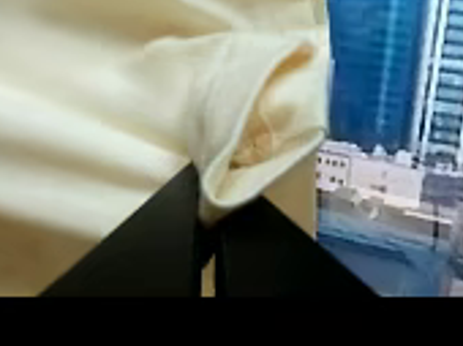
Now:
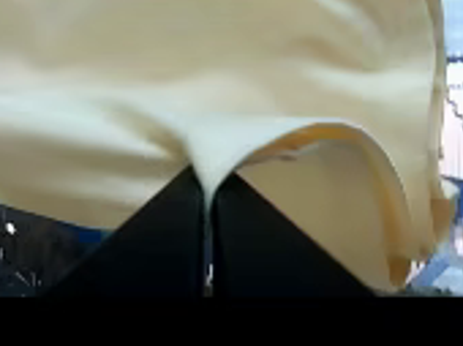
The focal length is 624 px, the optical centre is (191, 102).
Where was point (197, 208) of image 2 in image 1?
on the gripper
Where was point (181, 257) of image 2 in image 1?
on the gripper
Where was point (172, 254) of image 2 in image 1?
on the gripper
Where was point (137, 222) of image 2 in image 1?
on the gripper
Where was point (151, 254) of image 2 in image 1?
on the gripper
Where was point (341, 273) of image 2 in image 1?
on the gripper
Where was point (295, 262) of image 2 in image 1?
on the gripper
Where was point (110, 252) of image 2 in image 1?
on the gripper
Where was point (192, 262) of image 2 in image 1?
on the gripper
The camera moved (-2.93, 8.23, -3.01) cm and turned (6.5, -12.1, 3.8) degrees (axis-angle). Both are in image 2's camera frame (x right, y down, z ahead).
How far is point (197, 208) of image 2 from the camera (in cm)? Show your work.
Match in image 1: it moves with the camera, so can't triangulate
Depth by eye ≈ 13.6 cm
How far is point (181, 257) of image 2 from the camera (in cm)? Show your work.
Match in image 1: it moves with the camera, so can't triangulate
Depth by eye ≈ 12.3 cm
